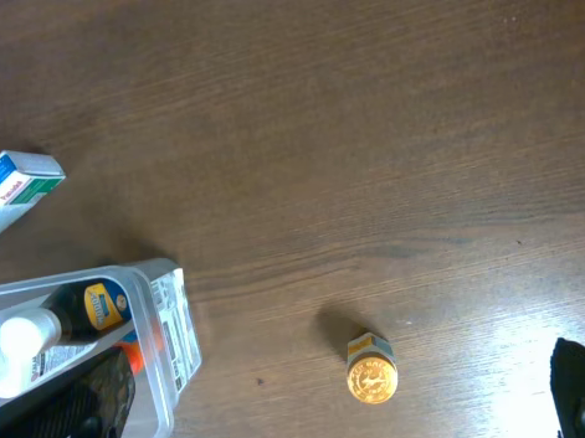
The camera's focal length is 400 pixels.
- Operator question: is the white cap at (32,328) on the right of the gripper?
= no
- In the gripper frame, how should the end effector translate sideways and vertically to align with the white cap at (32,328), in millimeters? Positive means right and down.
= -189, 97
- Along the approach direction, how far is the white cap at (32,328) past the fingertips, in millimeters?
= 131
